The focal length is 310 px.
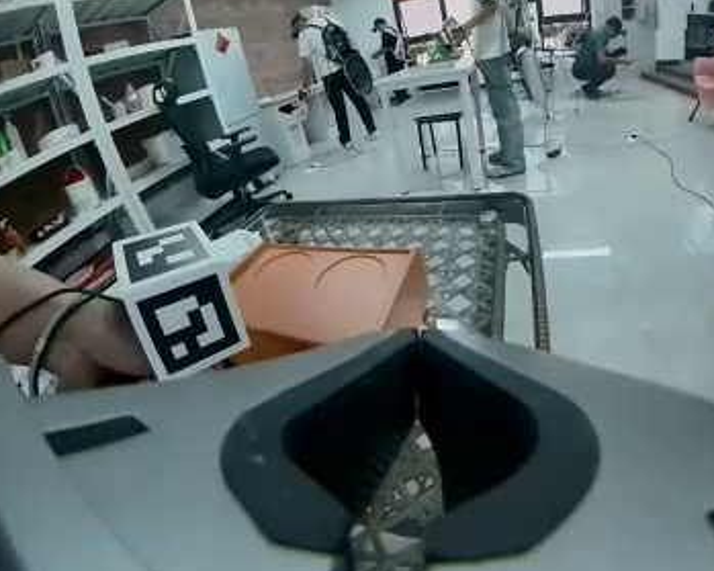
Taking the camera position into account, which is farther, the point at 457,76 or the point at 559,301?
the point at 457,76

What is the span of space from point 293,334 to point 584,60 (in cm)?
384.2

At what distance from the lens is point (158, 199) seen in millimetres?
2533

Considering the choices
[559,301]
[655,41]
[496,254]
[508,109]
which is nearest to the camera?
[496,254]

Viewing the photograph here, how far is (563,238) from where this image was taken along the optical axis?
49.10 inches

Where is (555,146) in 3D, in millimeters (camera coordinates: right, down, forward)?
(1451, -947, 1785)

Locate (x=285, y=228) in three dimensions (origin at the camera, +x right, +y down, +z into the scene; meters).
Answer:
(-0.156, -0.118, 0.667)

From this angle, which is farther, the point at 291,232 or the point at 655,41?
the point at 655,41

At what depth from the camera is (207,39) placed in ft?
6.220

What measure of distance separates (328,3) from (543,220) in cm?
522.3

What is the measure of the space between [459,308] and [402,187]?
1.767m

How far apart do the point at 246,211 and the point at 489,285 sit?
7.029 feet

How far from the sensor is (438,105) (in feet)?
5.096

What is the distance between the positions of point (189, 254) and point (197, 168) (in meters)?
2.036

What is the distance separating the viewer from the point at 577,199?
1.379 meters

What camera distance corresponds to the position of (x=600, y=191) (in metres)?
1.357

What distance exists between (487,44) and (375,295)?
1746 millimetres

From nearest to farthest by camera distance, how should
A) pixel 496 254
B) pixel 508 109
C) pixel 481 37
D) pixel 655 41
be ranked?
pixel 496 254 → pixel 481 37 → pixel 508 109 → pixel 655 41

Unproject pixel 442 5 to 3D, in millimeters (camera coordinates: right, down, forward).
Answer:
(1152, -4103, 3179)

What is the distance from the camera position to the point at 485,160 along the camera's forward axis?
2016 mm

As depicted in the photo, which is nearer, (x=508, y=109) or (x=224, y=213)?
(x=508, y=109)

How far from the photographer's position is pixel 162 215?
2545 millimetres

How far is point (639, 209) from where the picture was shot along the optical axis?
1.149 meters
